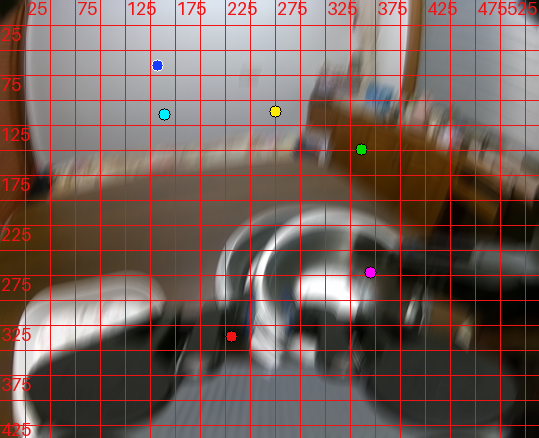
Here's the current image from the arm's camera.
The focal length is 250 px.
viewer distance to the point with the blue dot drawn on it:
142 cm.
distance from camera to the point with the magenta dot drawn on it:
20 cm.
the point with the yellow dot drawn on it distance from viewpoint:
203 cm.
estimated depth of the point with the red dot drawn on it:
10 cm.
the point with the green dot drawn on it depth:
161 cm.
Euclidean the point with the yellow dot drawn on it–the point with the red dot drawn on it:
223 cm.
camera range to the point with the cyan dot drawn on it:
169 cm.
